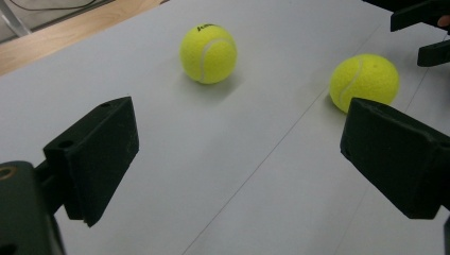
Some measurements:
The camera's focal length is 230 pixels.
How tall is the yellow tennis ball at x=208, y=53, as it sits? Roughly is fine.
Its top is 0.06 meters up.

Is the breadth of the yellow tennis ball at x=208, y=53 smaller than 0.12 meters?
Yes.

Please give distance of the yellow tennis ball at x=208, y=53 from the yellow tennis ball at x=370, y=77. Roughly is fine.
0.16 meters

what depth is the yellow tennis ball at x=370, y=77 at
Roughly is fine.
The camera is 0.22 meters from the yellow tennis ball at x=370, y=77.

